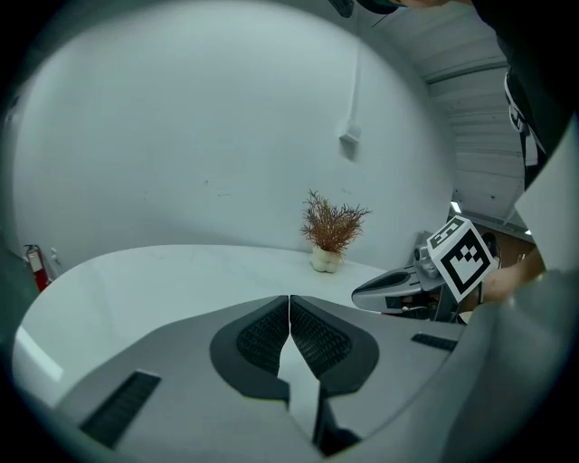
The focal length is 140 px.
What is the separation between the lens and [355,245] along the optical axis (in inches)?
28.58

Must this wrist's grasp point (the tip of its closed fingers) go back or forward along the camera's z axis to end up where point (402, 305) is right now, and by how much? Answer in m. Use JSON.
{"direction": "forward", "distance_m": 0.029}

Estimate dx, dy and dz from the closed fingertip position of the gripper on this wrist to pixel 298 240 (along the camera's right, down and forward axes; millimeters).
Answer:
(32, 4, 503)

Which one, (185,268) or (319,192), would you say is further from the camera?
(319,192)

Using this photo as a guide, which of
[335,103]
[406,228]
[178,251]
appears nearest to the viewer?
[178,251]

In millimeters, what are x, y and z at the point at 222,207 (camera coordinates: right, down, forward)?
(-252, -78, 482)

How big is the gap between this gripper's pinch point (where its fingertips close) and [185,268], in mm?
343

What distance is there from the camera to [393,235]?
827 millimetres

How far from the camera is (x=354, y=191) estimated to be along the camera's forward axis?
24.88 inches

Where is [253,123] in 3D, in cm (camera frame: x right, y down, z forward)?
(-13.2, -39.1, 43.0)

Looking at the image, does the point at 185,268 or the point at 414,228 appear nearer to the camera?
the point at 185,268

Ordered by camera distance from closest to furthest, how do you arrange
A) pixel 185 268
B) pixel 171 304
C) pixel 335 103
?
pixel 171 304 < pixel 185 268 < pixel 335 103

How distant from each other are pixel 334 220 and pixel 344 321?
411 mm

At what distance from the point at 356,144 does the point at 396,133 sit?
394mm

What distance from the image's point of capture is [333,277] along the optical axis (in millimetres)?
461

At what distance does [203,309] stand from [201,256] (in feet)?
0.700

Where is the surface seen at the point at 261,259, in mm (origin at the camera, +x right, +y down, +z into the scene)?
(-95, 111, 467)

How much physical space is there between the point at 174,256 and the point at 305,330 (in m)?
0.431

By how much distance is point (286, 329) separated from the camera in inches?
3.61

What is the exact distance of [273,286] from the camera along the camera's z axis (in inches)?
13.52

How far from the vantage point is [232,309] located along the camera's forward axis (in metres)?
0.074

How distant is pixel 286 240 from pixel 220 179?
36.2 cm

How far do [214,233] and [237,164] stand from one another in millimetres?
279

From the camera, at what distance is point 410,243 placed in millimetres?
937

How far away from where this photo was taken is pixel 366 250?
769 millimetres

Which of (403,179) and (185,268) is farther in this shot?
(403,179)

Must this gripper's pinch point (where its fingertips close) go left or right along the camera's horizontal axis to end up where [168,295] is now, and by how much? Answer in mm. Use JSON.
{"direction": "left", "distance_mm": 250}
